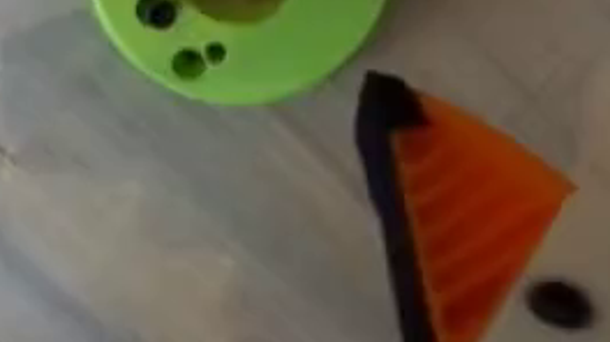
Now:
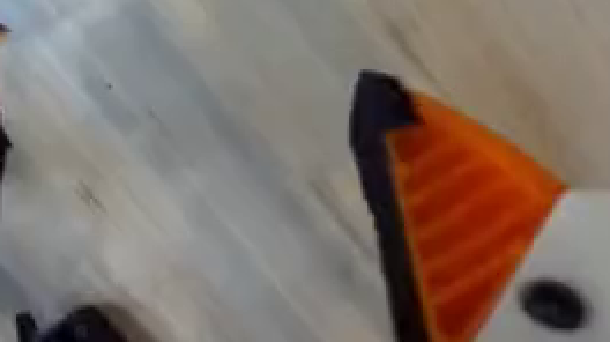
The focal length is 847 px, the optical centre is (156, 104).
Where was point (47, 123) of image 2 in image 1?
out of view
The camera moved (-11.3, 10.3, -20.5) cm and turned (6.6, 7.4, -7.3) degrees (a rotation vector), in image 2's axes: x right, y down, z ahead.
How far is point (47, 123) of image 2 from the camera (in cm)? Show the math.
In image 1: out of view, so can't triangulate
Depth ≈ 50.8 cm
